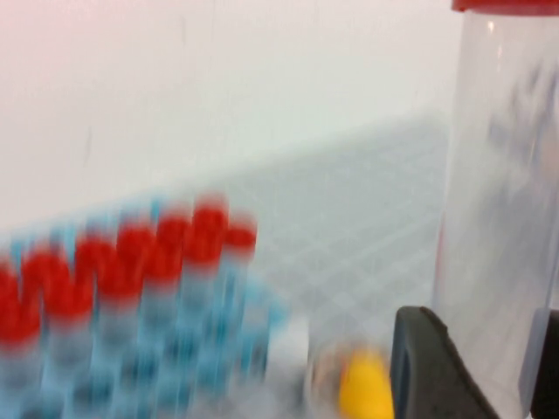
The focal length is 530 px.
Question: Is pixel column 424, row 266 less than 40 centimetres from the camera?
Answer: No

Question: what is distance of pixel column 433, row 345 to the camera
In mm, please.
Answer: The depth is 94 millimetres.

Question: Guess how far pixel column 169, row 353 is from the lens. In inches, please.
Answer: That's 15 inches.

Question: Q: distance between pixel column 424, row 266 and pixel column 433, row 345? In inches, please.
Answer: About 22 inches.

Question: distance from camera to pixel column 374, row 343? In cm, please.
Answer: Approximately 50 centimetres.

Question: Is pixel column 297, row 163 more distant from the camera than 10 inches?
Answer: Yes

